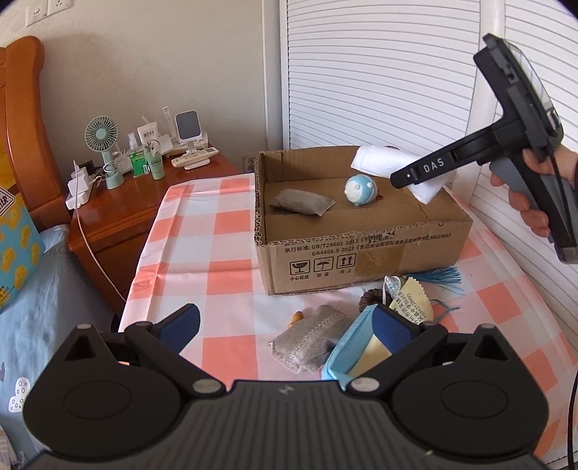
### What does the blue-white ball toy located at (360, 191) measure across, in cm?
~4.9 cm

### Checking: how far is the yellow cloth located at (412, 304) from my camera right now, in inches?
~9.4 in

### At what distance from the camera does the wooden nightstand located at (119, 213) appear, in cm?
~54.3 cm

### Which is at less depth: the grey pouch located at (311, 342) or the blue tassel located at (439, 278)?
the grey pouch

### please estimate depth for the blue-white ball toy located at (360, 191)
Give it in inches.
~14.7 in

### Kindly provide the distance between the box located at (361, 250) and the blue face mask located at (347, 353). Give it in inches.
~4.2 in

